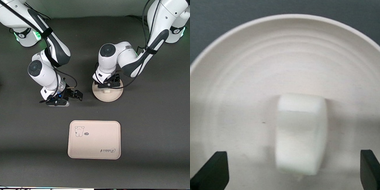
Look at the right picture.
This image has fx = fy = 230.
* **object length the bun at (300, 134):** 70 millimetres
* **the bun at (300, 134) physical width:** 46 millimetres
